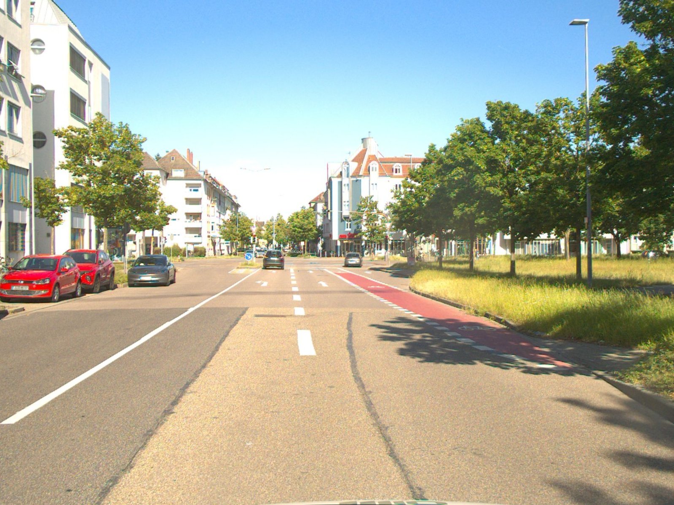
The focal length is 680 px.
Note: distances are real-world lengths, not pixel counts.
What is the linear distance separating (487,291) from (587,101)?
9.58 m

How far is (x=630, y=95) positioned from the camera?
62.2 ft

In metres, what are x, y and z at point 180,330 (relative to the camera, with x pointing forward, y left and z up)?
(13.50, 3.09, -1.47)

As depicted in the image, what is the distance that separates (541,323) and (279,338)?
530 centimetres

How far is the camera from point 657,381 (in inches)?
288

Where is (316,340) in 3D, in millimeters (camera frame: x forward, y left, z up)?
(12115, 360, -1495)

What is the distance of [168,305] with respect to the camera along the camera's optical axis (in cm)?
1968

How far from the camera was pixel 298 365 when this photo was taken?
935 cm

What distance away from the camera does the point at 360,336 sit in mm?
12637

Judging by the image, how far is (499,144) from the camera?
1388 inches

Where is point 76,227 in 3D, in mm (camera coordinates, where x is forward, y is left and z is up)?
(57346, 21669, 2028)

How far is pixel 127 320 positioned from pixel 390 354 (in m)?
7.66

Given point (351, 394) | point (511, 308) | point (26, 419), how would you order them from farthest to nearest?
point (511, 308) → point (351, 394) → point (26, 419)

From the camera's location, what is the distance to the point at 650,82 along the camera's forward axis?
17.1m

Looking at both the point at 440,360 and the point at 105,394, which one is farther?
the point at 440,360

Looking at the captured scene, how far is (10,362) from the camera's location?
9.86 meters

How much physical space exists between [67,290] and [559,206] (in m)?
19.2

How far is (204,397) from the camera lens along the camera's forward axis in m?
7.23

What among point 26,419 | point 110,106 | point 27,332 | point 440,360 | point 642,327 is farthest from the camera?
point 110,106

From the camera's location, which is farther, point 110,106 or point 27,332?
point 110,106

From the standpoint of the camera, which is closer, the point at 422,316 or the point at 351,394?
the point at 351,394

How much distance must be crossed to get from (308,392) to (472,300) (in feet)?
42.4

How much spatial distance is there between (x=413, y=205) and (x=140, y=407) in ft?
150
